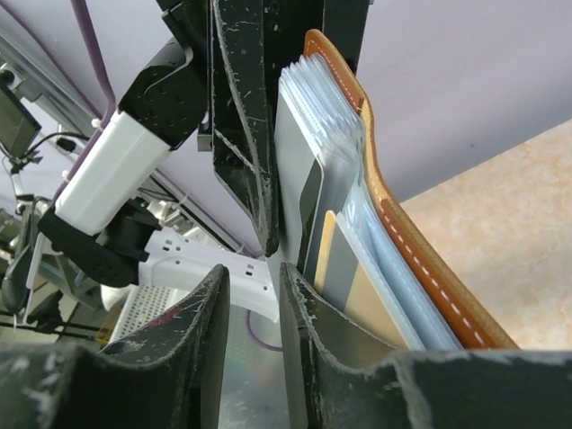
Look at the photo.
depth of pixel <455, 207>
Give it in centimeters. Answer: 61.9 cm
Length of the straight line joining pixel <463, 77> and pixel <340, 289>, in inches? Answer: 23.6 in
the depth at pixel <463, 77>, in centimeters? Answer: 60.3 cm
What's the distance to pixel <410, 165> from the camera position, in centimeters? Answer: 71.2 cm
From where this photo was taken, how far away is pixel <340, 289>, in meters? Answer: 0.112 m
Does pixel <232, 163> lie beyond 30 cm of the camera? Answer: No
